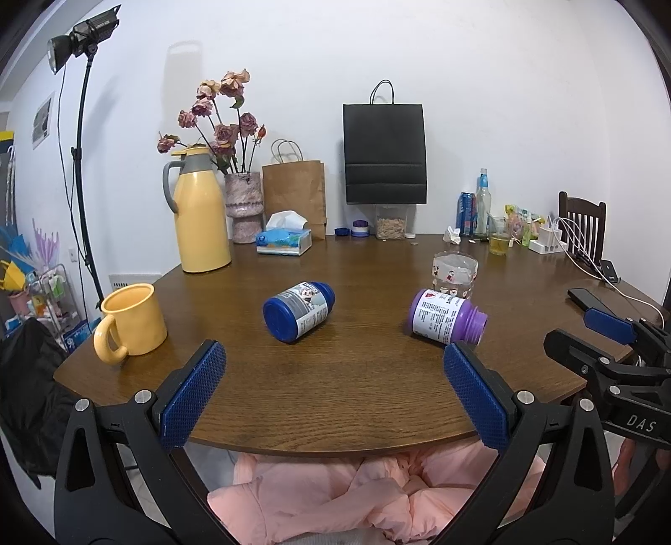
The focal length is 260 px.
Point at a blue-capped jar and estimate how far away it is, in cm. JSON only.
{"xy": [301, 307], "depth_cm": 33.1}
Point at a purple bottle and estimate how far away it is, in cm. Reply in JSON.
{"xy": [446, 318], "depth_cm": 29.0}
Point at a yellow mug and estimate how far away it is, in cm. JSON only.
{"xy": [133, 318], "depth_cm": 26.8}
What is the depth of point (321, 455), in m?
0.182
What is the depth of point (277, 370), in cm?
28.2
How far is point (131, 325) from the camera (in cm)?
26.5
